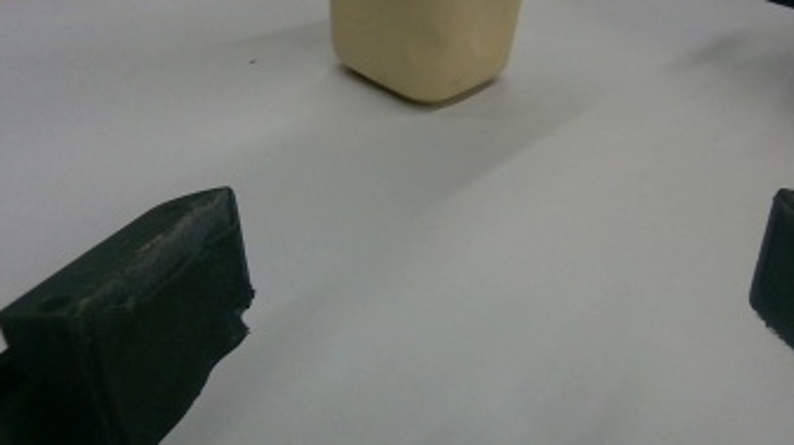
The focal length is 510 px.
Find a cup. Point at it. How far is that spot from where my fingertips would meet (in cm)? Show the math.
Where the fingertips would meet: at (510, 255), depth ≈ 11.2 cm
Cup: at (425, 15), depth ≈ 22.9 cm
Forward = object depth − fingertip depth = 22.9 − 11.2 = 11.7 cm
Right of the fingertips ≈ -2.7 cm
Down from the fingertips ≈ -10.1 cm
Distance = √(forward² + right² + down²) = √(11.7² + (-2.7)² + (-10.1)²) = 15.7 cm
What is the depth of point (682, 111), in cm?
30.6
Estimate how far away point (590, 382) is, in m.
0.152
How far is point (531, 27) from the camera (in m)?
0.378
